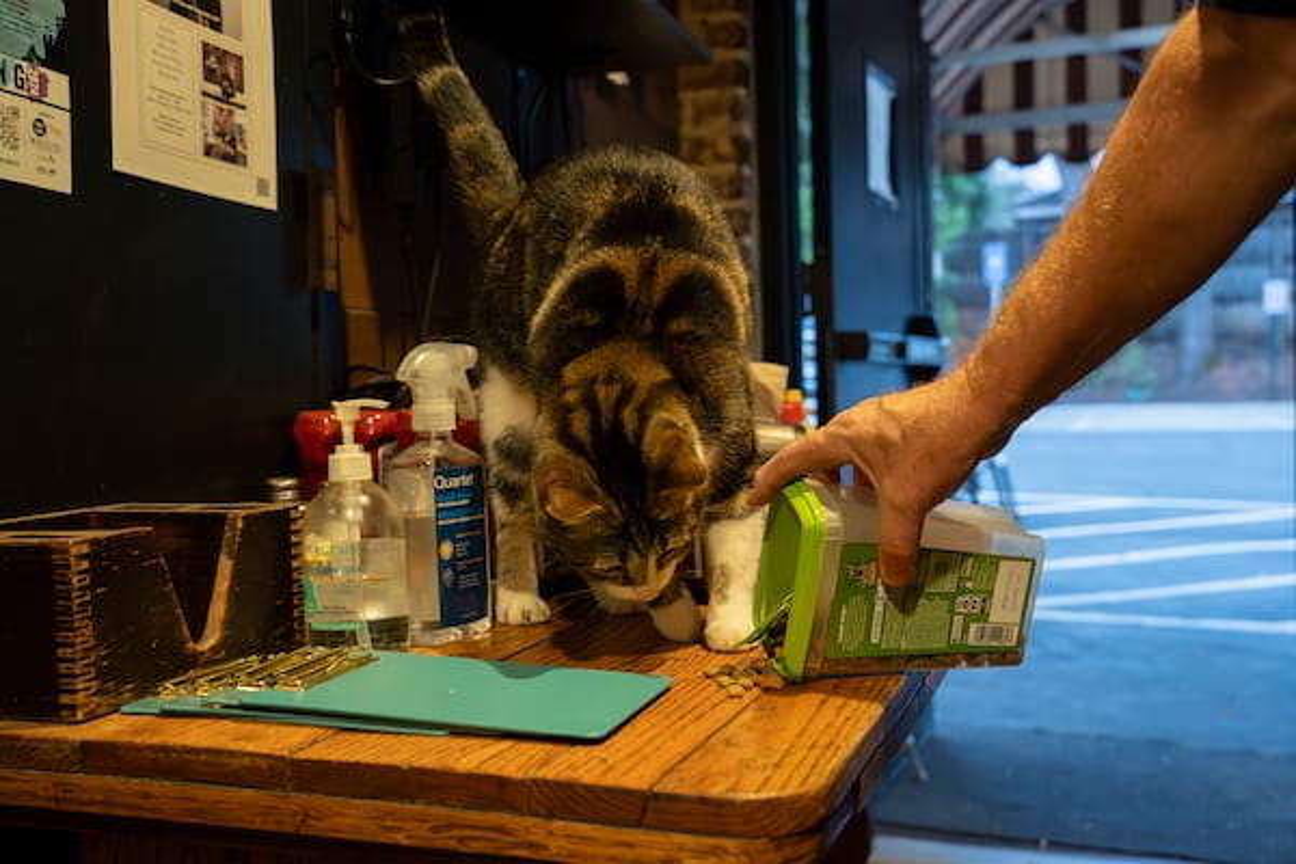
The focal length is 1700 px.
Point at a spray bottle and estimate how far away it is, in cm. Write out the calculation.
Pixel: (441, 500)
Endpoints: (433, 342), (450, 640)
Span in pixels = sqrt((450 - 433)**2 + (640 - 342)**2) = 298 px
Real span ~ 21.5 cm
Depth = focal length * real span / span in pixels = 1700 * 21.5 / 298 = 122.7 cm
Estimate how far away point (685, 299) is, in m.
1.338
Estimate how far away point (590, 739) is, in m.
0.956
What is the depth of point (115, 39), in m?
1.193
